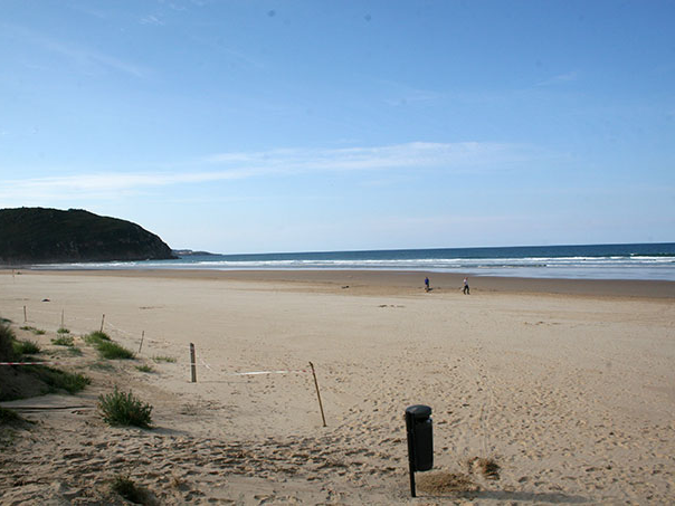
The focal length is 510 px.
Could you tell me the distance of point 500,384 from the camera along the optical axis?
34.2ft

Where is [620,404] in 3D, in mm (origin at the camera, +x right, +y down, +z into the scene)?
(4971, 2672, 9105)

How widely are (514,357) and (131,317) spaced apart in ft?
48.3

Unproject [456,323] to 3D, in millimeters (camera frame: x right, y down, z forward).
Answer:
(4368, 2594, 18981)

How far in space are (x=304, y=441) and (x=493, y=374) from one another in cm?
570

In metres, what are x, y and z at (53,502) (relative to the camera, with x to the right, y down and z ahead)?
(-2.34, 2.05, 4.20)

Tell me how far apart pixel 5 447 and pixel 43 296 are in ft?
92.7

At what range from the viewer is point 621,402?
924 cm

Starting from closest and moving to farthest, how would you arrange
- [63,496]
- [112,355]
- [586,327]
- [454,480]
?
[63,496], [454,480], [112,355], [586,327]

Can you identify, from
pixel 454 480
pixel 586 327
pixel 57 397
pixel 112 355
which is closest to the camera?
pixel 454 480

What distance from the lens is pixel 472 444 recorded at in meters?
7.18

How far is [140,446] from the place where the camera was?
19.9 feet

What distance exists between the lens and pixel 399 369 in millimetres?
11824

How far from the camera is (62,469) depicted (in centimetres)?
505

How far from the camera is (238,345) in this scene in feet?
48.1

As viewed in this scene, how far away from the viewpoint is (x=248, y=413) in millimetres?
8379

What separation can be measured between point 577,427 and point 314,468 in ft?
14.3

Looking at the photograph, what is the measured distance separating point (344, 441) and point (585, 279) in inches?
1475

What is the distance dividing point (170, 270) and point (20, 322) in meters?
56.9

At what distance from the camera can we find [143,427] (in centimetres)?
683

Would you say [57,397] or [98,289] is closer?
[57,397]

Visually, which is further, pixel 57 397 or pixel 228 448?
pixel 57 397

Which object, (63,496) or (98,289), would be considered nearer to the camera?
(63,496)
